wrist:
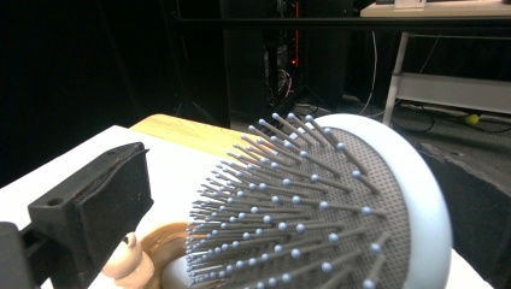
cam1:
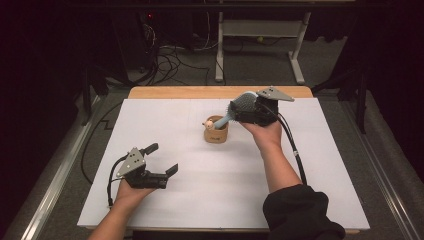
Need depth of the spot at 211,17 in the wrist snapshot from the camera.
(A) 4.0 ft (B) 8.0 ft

(A)

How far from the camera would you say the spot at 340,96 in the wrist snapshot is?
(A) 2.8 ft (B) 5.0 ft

(B)

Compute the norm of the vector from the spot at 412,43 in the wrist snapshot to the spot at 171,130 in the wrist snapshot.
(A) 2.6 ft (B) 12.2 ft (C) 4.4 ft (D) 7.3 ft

(C)

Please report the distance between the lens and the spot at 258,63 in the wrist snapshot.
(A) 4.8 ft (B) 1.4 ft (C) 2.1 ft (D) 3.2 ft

(A)

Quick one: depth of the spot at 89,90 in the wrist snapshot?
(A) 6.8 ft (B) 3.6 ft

(B)

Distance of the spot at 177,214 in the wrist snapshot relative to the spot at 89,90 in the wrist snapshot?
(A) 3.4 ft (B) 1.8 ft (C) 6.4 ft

(A)

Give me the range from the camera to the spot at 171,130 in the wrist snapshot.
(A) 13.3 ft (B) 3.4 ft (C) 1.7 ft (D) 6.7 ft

(C)

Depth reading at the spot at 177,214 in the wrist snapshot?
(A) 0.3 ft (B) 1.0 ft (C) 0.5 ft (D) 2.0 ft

(B)

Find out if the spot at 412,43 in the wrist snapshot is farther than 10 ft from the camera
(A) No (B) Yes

(A)

